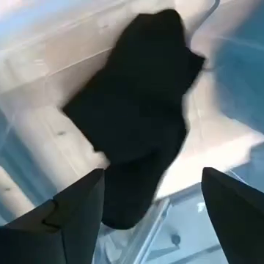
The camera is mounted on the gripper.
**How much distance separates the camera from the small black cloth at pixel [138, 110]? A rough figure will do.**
approximately 8 inches

